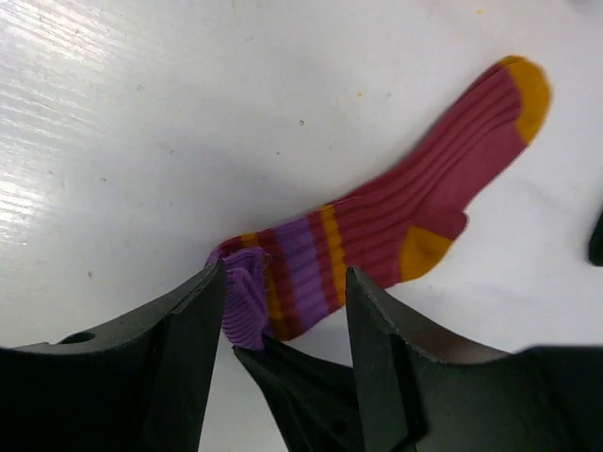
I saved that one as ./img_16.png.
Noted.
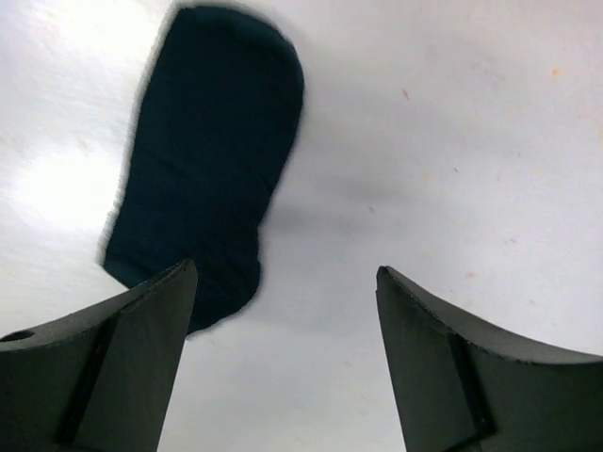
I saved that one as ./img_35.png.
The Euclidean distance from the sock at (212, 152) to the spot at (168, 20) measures 69 millimeters.
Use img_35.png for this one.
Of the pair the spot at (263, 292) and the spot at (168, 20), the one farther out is the spot at (263, 292).
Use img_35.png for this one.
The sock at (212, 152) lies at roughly 209 millimeters from the camera.
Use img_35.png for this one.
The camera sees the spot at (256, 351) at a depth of 268 millimeters.
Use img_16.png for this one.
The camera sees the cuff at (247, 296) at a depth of 206 millimeters.
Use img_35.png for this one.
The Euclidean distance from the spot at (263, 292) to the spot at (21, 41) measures 189 millimeters.
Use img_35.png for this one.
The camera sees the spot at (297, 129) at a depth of 219 millimeters.
